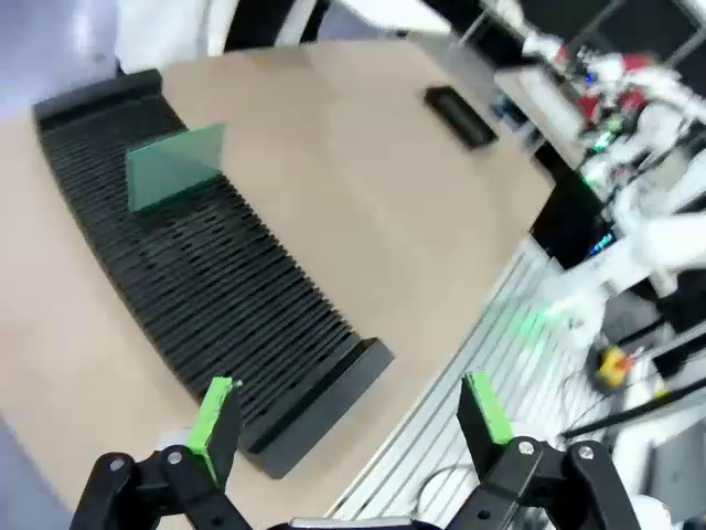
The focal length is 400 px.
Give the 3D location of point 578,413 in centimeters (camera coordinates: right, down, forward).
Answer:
(54.4, 34.3, 81.6)

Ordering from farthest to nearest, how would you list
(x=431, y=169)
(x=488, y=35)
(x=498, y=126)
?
(x=488, y=35), (x=498, y=126), (x=431, y=169)

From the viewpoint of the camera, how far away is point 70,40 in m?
1.446

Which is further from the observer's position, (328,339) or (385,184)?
(385,184)

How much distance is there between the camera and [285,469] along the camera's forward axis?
0.998 feet

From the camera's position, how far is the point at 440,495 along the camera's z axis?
22.08 inches

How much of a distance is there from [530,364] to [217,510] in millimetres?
854

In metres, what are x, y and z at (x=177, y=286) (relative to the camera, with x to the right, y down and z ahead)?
(-0.168, 0.015, 0.359)

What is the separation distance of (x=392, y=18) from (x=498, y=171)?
2.307 ft

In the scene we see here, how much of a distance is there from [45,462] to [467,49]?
16.573 feet

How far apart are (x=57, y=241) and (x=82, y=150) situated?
0.110 meters

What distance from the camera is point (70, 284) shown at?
1.049 feet

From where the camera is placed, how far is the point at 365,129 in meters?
0.677

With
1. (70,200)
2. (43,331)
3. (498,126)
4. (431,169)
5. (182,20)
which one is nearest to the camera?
(43,331)

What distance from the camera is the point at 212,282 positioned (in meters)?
0.380

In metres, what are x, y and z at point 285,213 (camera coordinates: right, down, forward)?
(-0.085, -0.072, 0.496)

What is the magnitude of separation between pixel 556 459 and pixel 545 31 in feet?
17.114

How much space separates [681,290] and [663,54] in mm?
3260

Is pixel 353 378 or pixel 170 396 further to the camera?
pixel 353 378

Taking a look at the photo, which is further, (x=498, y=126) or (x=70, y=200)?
(x=498, y=126)

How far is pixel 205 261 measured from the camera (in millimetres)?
387

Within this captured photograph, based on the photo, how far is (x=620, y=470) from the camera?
732mm

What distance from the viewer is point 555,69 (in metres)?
3.491
